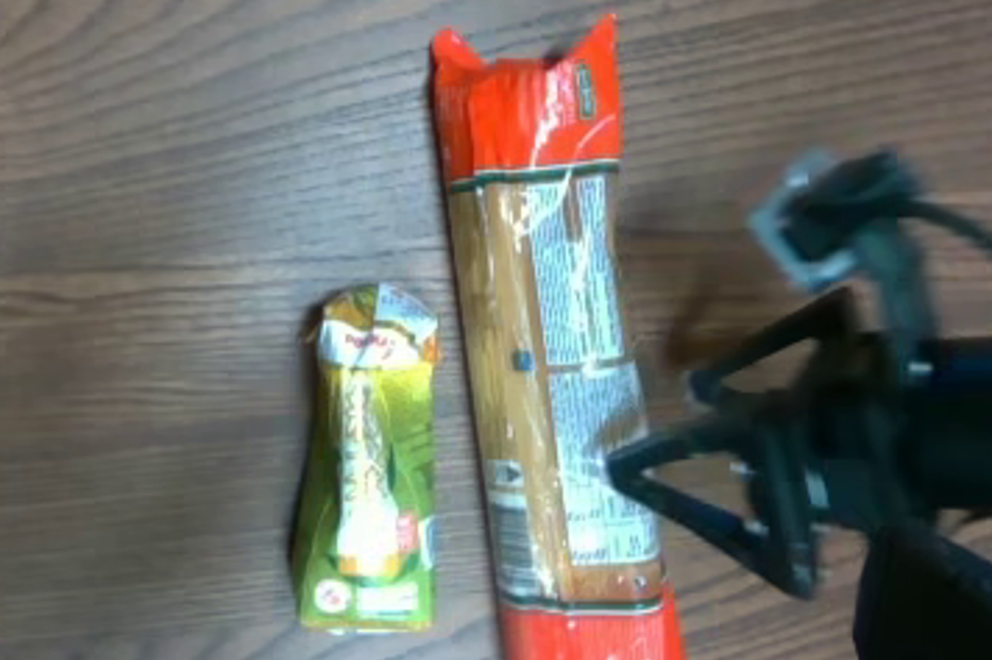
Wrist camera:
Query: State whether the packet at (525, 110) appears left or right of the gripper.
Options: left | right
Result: right
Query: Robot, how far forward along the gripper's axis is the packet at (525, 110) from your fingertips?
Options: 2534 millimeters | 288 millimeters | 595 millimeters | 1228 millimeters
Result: 288 millimeters
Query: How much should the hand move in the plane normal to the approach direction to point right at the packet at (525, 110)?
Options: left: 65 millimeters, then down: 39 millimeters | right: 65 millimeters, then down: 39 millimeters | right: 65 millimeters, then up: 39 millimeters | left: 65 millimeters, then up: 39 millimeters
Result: right: 65 millimeters, then down: 39 millimeters
